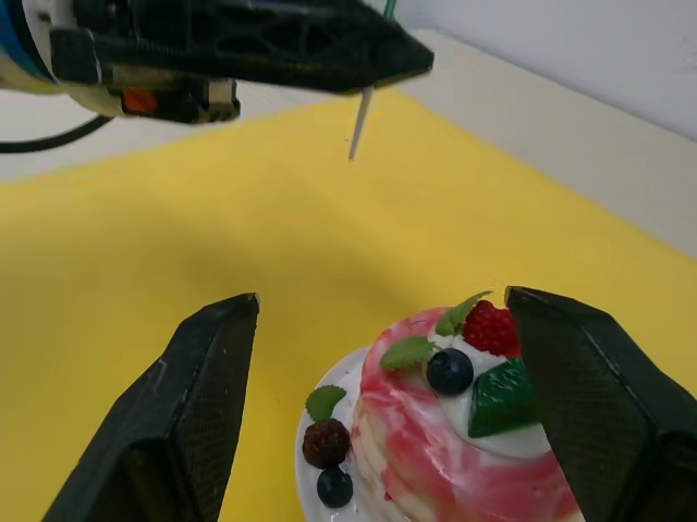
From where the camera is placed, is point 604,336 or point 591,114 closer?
point 604,336

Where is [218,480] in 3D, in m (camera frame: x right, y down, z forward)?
(-0.022, 0.037, 0.073)

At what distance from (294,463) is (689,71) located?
1.933 ft

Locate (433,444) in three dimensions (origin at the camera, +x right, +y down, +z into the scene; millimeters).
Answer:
(27, 57, 132)

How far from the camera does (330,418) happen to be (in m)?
0.188

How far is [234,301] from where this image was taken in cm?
9.1

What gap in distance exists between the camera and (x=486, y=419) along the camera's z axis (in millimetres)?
128

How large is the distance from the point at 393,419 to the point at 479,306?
5.0cm

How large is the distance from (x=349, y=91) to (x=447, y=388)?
9.4cm

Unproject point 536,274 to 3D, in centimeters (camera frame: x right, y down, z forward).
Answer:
(13.0, 0.9, 29.1)

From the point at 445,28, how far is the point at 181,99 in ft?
2.359

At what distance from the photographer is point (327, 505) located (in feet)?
0.542

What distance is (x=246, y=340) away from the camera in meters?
0.093

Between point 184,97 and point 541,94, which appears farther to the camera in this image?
point 541,94

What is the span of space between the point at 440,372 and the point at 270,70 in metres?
0.102

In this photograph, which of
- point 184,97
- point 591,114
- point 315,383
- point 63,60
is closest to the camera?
point 63,60

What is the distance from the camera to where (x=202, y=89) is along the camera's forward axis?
4.75 inches

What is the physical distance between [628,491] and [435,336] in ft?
0.302

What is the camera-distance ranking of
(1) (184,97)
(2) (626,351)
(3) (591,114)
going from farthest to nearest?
(3) (591,114), (1) (184,97), (2) (626,351)

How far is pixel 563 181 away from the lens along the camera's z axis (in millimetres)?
398

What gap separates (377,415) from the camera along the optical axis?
14.7 centimetres

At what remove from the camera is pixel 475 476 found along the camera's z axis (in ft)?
0.409

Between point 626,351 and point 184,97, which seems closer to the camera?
point 626,351
